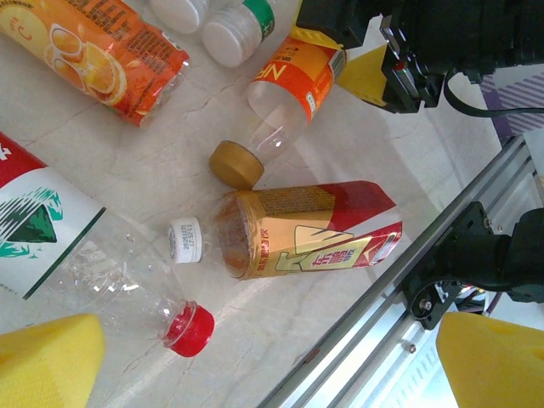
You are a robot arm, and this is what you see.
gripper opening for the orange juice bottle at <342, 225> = 6 cm
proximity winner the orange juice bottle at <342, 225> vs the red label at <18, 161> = the red label
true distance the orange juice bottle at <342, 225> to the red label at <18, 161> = 20 cm
